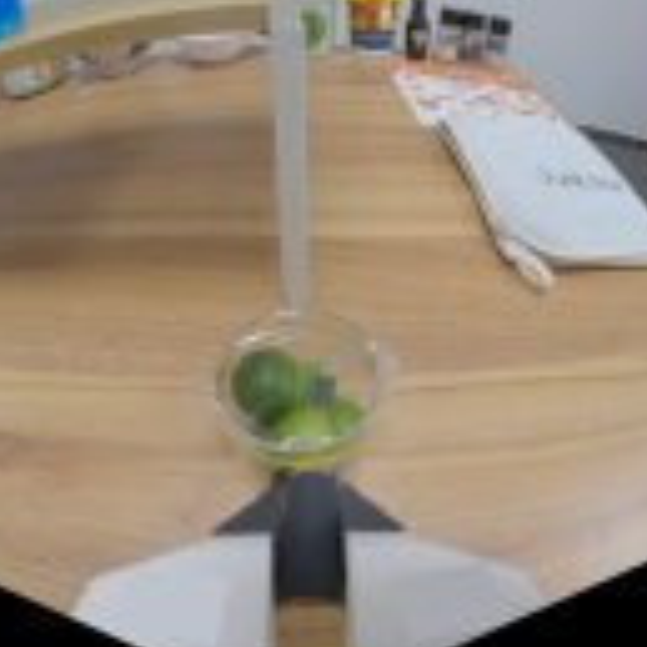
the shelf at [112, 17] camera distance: 0.11 m.
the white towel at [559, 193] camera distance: 0.29 m.
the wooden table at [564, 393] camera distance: 0.21 m.
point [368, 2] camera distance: 0.44 m.
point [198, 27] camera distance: 0.12 m.
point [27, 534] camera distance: 0.15 m.
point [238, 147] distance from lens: 0.35 m.
